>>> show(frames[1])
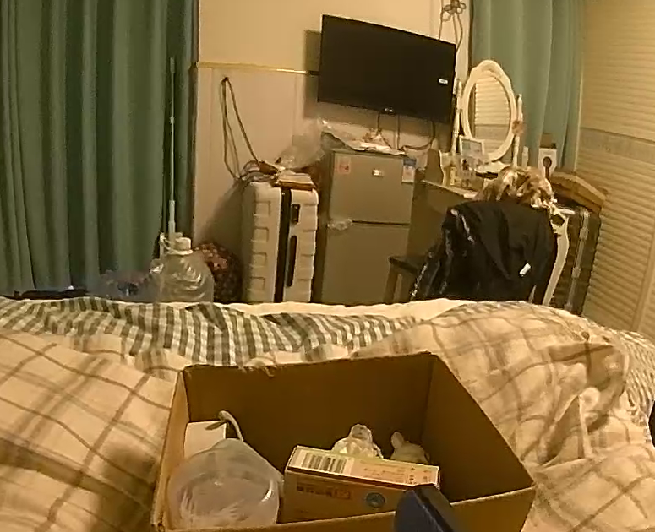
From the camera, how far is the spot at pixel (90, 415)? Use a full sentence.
In camera coordinates, the spot at pixel (90, 415) has a depth of 0.39 m.
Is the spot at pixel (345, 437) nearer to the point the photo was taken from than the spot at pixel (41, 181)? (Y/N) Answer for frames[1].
Y
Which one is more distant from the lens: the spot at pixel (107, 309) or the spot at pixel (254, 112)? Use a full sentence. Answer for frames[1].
As for the spot at pixel (107, 309) and the spot at pixel (254, 112), the farther away is the spot at pixel (254, 112).
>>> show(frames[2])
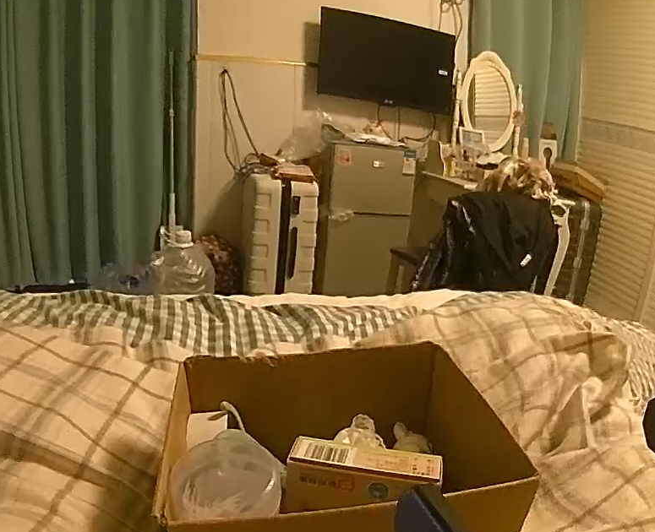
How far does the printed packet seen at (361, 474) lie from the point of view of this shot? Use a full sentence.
The printed packet seen at (361, 474) is at a depth of 0.32 m.
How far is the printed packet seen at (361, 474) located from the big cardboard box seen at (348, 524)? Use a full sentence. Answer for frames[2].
distance from the printed packet seen at (361, 474) to the big cardboard box seen at (348, 524) is roughly 0.08 m
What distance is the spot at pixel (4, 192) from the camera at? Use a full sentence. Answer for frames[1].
In camera coordinates, the spot at pixel (4, 192) has a depth of 2.04 m.
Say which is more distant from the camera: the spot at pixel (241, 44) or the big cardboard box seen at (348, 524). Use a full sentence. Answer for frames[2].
Between the spot at pixel (241, 44) and the big cardboard box seen at (348, 524), the object deeper in the scene is the spot at pixel (241, 44).
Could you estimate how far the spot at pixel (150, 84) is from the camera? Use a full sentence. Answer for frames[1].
The camera is separated from the spot at pixel (150, 84) by 2.22 m.
